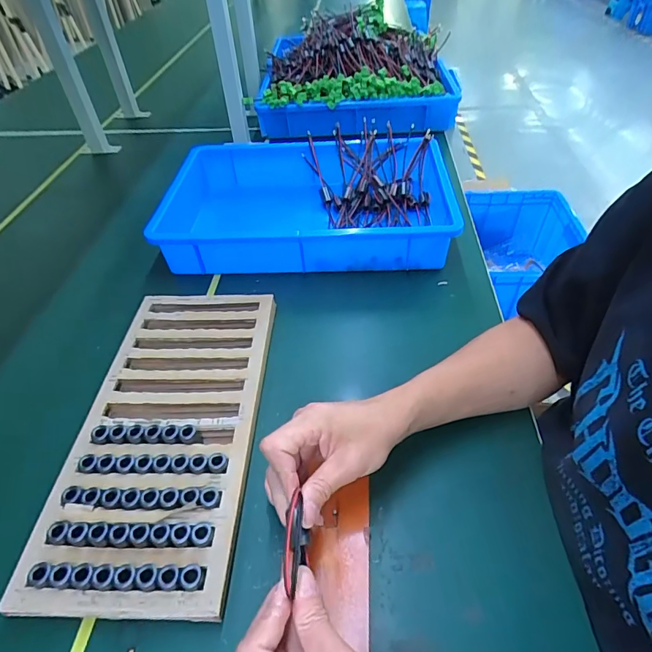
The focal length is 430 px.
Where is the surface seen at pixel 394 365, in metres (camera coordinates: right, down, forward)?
(0.095, 0.055, 0.604)

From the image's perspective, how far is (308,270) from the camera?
24.70 inches

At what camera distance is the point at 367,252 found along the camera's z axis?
59.5 cm

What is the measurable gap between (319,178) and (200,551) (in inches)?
24.19

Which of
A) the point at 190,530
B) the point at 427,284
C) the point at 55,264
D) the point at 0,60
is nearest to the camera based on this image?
the point at 190,530

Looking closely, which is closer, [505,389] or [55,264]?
[505,389]

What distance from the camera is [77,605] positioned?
337mm

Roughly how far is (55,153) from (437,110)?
84.5 cm

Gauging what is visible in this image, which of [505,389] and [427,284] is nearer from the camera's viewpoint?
[505,389]

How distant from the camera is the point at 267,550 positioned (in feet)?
1.24

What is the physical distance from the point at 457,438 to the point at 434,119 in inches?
28.39

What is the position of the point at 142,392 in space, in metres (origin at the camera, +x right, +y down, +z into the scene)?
(-0.199, 0.073, 0.470)

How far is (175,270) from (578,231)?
1.04m

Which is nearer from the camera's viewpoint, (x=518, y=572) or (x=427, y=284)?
(x=518, y=572)

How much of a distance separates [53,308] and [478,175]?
207.6 centimetres

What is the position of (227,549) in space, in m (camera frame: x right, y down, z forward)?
(-0.081, 0.185, 0.359)

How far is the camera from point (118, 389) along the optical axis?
1.556 feet

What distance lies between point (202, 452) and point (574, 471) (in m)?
0.32

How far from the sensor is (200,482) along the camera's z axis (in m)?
0.40

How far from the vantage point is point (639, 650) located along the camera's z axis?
273 mm

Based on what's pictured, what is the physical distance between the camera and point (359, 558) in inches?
14.30

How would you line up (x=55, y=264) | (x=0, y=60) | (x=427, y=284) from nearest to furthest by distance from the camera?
(x=427, y=284) → (x=55, y=264) → (x=0, y=60)

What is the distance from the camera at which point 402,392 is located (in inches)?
15.66
